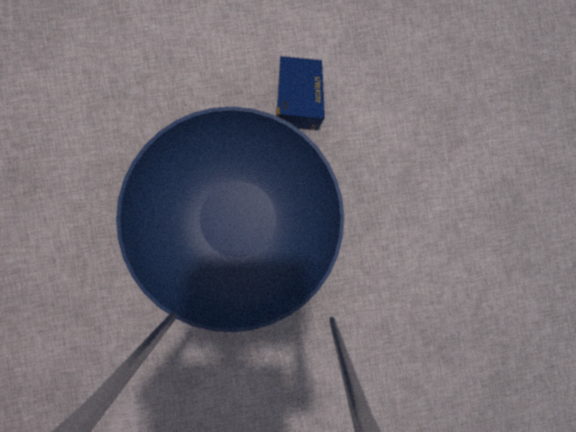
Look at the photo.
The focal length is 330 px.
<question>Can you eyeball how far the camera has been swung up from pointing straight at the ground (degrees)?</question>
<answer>4°</answer>
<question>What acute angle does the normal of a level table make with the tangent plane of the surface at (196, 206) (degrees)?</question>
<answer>83°</answer>
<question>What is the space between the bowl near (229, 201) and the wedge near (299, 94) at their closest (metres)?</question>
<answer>0.011 metres</answer>
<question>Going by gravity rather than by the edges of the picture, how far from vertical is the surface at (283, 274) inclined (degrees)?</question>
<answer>49°</answer>
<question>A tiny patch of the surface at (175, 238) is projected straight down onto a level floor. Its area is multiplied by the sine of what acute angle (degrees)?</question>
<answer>57°</answer>
